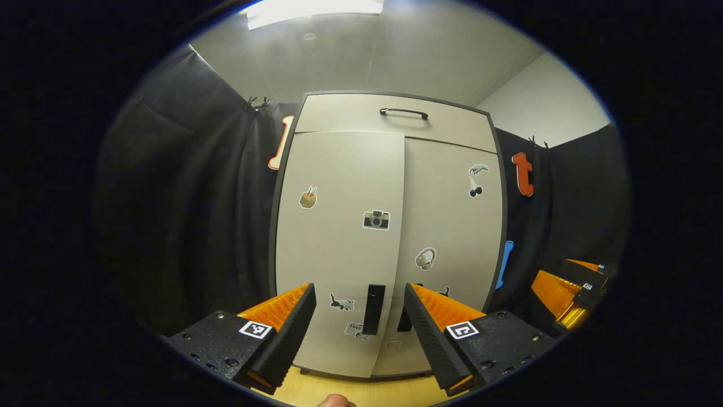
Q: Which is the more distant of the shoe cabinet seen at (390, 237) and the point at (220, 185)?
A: The farther one is the point at (220, 185).
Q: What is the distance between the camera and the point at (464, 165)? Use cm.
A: About 34.1 cm from the camera.
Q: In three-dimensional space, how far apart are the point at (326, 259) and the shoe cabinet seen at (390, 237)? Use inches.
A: Best guess: 4.9 in.
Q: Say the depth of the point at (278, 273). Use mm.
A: It's about 318 mm away.
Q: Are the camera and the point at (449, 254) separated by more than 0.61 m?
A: nope
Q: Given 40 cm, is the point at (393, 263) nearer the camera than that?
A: yep
